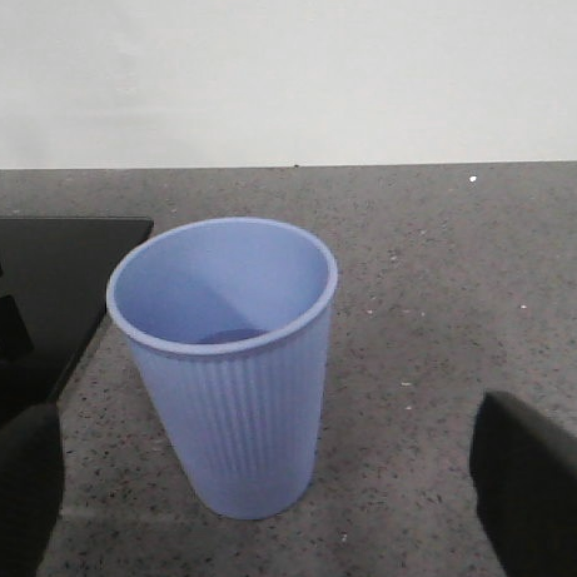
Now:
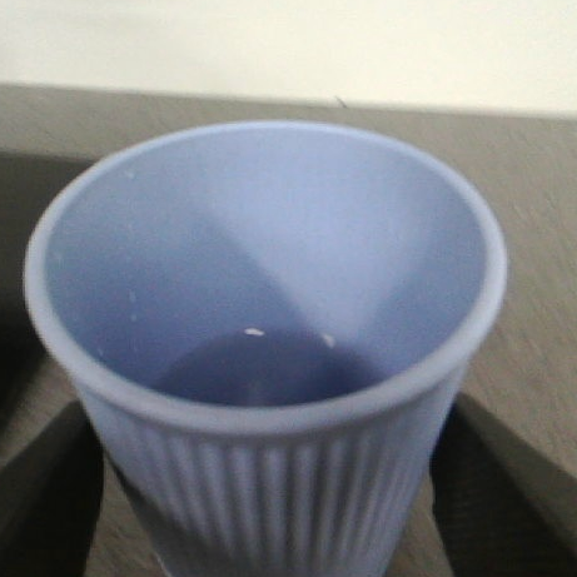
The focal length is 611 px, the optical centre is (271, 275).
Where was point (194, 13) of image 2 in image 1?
[175, 105]
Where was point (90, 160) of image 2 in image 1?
[101, 219]
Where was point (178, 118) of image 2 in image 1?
[167, 183]
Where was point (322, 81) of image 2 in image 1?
[276, 148]
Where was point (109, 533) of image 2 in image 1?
on the gripper
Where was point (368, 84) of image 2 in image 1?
[312, 148]
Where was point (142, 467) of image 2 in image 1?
on the gripper
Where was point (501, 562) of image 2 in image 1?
on the gripper
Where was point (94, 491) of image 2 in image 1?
on the gripper
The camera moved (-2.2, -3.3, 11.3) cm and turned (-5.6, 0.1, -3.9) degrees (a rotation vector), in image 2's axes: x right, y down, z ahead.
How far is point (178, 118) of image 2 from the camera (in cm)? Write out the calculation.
Match in image 1: (167, 183)
Lens distortion: small
Without the rotation = (167, 183) rotated by (5.6, -0.1, 3.9) degrees = (172, 114)
Shift in x = 172 - 178 = -6 px, too small to triangulate
Depth: about 42.4 cm
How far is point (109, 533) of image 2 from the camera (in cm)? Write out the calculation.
Match in image 1: it moves with the camera, so can't triangulate
Depth: about 7.2 cm
